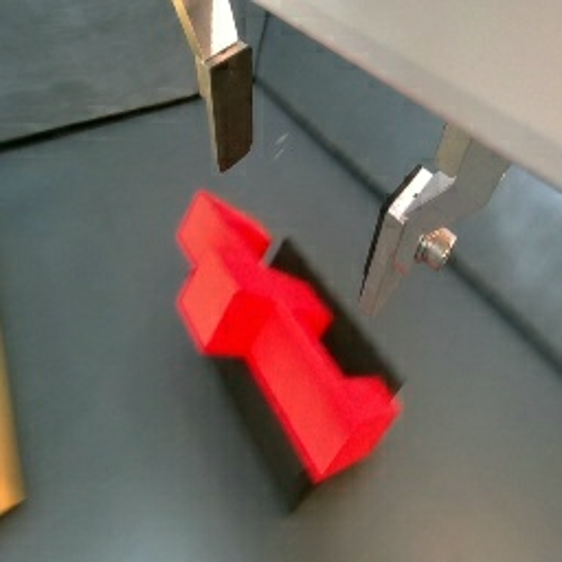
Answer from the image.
Quick one: depth of the spot at [203, 475]? No need to be exact. Reply in plain English.
Depth: 207 mm.
i need the depth for the spot at [218, 18]
No need to be exact. Reply in plain English.
The camera is 139 mm from the spot at [218, 18].
Next: the spot at [178, 451] or the spot at [55, 209], which is closer to the camera? Reply in plain English.
The spot at [178, 451] is nearer.
how far between the spot at [117, 527] and the spot at [442, 91]
No need to be exact. Reply in plain English.
The distance is about 214 mm.
Work out how far the spot at [383, 128] is from the camera's viewpoint. No need to be exact. Reply in plain English.
Depth: 386 mm.
Between the spot at [442, 91] and the spot at [117, 527], what's closest to the camera? Reply in plain English.
I'd say the spot at [442, 91].
What's the spatial distance between the spot at [55, 209] and the spot at [203, 475]? No need to be exact. Reply in plain English.
~248 mm
how far between the spot at [383, 128] and the spot at [178, 451]
No need to be exact. Reply in plain English.
Roughly 327 mm in a straight line.
